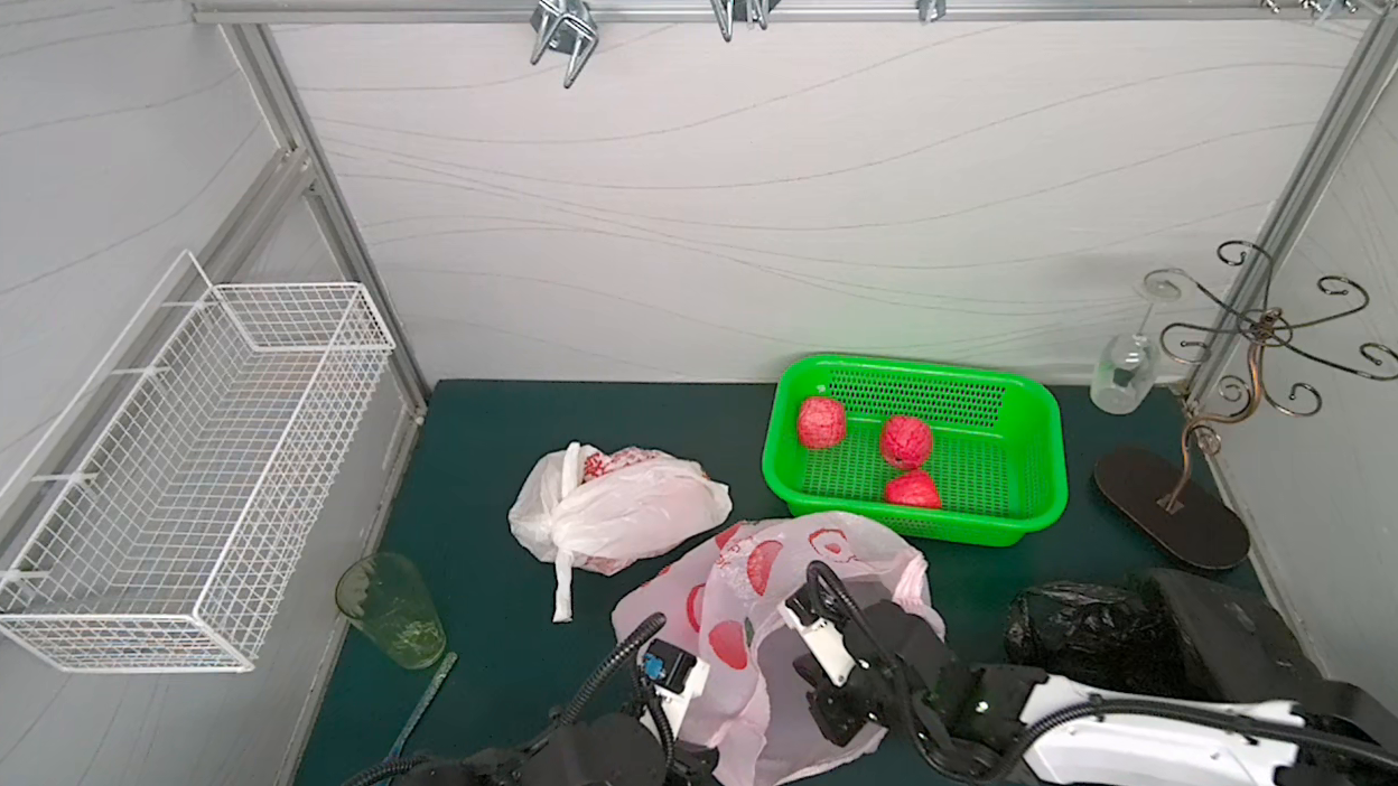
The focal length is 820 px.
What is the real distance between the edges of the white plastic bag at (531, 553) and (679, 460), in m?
0.206
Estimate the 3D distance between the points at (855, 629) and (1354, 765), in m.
0.338
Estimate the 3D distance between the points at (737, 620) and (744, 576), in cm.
4.7
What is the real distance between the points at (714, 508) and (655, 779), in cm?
55.6
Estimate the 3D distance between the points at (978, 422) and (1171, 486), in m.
0.265
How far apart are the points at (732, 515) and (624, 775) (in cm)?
56.4
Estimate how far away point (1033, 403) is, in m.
1.113
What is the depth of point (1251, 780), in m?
0.468
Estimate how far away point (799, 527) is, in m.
0.861
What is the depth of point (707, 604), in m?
0.841
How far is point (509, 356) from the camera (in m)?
1.210
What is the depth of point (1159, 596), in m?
0.812
